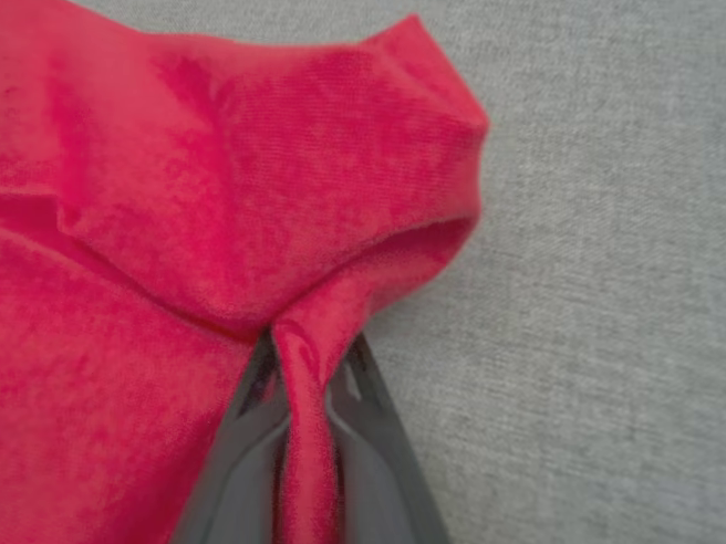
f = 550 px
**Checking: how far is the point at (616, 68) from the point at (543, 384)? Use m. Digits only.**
0.089

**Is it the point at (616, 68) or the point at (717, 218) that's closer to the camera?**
point at (717, 218)

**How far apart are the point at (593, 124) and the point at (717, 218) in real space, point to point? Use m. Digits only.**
0.034

